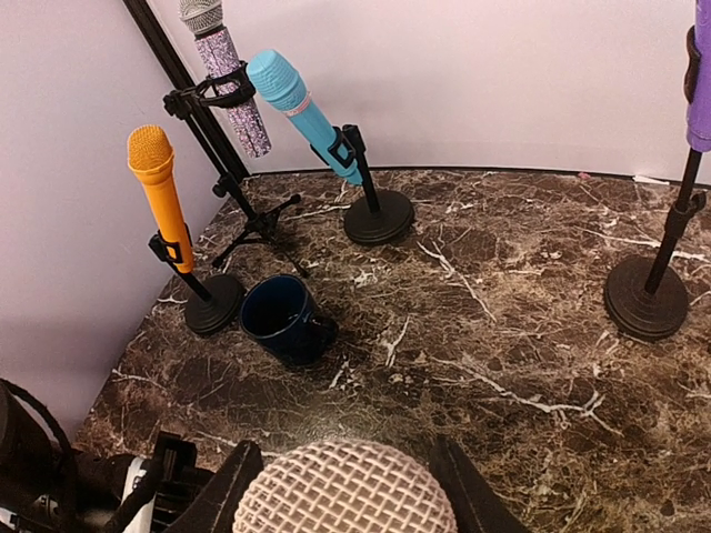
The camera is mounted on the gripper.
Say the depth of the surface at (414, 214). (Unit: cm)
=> 57.3 centimeters
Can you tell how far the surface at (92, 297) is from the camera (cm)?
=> 59.0 centimeters
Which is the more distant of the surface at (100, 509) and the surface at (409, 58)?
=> the surface at (409, 58)
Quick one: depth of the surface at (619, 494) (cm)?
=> 24.6 centimeters
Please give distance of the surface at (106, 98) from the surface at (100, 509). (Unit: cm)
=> 68.1 centimeters
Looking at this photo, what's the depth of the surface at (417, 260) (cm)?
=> 51.5 centimeters
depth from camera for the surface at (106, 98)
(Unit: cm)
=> 56.1 centimeters
